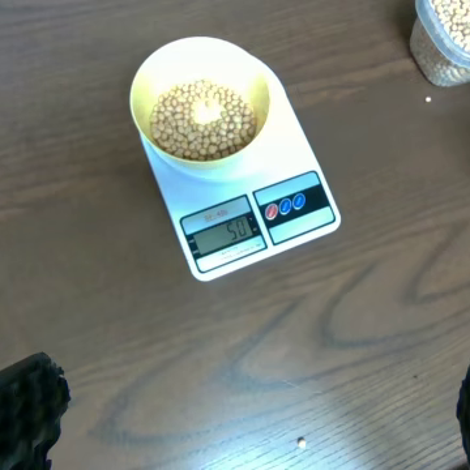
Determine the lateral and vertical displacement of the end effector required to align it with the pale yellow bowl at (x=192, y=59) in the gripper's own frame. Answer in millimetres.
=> Left 67 mm; up 47 mm
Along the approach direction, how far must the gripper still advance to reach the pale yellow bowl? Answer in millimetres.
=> About 341 mm
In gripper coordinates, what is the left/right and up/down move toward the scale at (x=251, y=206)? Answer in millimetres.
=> Left 15 mm; down 81 mm
